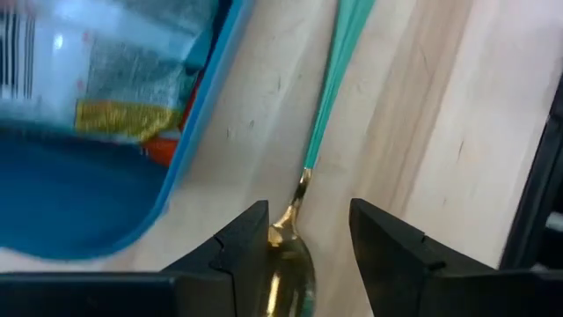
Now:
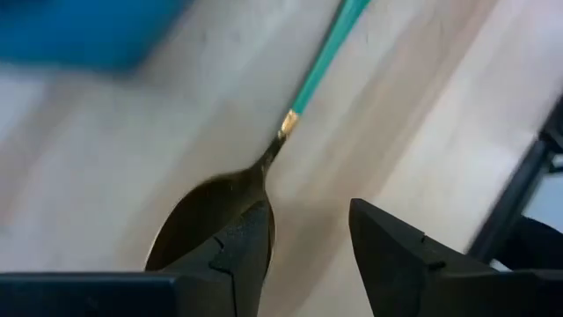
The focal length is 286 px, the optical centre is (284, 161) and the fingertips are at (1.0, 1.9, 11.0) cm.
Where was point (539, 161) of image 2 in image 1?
[559, 141]
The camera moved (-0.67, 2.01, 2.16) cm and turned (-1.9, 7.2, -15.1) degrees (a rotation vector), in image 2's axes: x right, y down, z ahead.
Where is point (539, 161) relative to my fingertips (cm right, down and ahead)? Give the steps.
Match in image 1: (559, 141)
Lens distortion: small
With the camera's turn undone = (559, 141) rotated by (1.9, -7.2, 15.1) degrees = (494, 195)
Disparity in x = 494 - 539 = -45 px
Pixels from centre = 494 - 284 = 210 px
Depth = (focal length × move right - pixels from centre × move ahead) / disparity = (286 × (-0.67) - 210 × 2.16) / (-45) = (-191.62 - 453.6) / (-45) = -645.22 / (-45) = 14.3 cm
Right of the camera ≈ 13.0 cm
Down from the camera ≈ 0.0 cm
From the fingertips = (right, down, depth) - fingertips = (13.0, 0.0, 14.3) - (1.0, 1.9, 11.0) = (12.0, -1.9, 3.3) cm
If I closed now, would that point be between the fingertips? no
